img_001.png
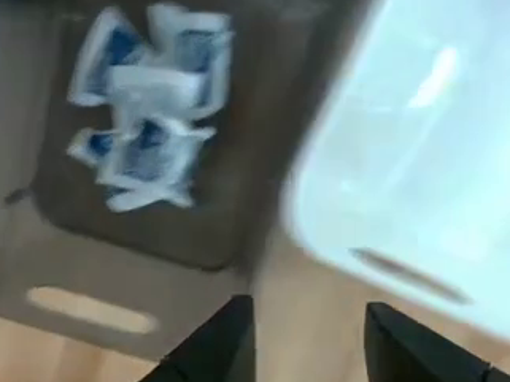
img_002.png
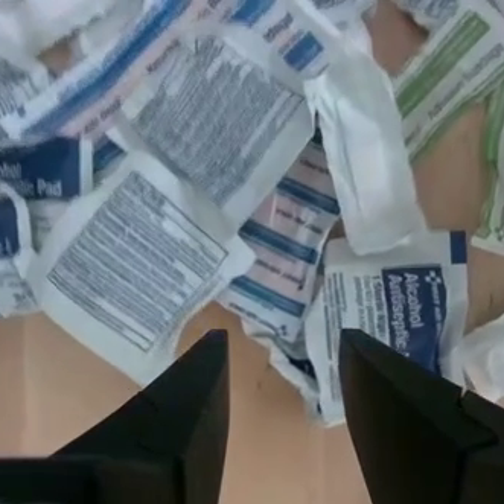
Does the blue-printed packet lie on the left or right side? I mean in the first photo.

left

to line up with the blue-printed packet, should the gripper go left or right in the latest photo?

right

